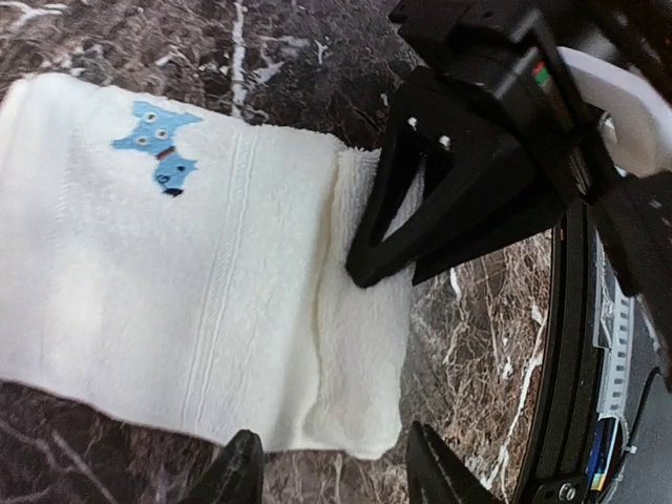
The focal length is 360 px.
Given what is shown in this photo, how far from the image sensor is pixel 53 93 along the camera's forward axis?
124mm

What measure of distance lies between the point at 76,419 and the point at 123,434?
0.023 meters

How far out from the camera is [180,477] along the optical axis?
0.414ft

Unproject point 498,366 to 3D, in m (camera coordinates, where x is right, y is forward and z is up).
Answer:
(0.096, 0.181, -0.064)

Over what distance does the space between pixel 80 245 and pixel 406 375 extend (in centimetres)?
15.8

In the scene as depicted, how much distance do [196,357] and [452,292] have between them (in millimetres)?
127

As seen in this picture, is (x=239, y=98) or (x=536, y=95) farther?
(x=239, y=98)

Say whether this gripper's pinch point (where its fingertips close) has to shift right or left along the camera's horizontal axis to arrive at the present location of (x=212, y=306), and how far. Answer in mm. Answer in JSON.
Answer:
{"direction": "left", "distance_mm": 48}

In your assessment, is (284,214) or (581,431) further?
(581,431)

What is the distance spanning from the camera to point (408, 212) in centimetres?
13.9

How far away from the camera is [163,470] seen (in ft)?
0.409

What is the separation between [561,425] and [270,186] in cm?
23.8

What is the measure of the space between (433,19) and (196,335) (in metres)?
0.143

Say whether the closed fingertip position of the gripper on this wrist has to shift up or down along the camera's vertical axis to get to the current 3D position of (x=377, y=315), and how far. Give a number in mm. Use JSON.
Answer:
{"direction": "up", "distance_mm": 30}

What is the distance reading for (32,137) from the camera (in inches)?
4.69

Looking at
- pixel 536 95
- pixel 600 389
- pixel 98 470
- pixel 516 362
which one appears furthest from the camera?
pixel 600 389

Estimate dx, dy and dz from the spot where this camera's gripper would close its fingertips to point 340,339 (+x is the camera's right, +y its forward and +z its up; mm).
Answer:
(3, 48, 20)

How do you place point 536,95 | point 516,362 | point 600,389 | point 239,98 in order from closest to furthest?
point 536,95 → point 239,98 → point 516,362 → point 600,389

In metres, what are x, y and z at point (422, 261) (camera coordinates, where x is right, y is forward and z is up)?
(0.036, 0.135, -0.003)

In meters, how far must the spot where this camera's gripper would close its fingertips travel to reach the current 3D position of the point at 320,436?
0.054

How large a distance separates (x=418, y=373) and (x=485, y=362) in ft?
0.145

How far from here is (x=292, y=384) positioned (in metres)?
0.141

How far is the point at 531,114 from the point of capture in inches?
3.22

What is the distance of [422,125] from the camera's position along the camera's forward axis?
0.385 feet

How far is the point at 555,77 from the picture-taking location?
0.077 meters

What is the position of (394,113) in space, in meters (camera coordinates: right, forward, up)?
(0.026, 0.131, 0.054)

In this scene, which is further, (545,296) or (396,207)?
(545,296)
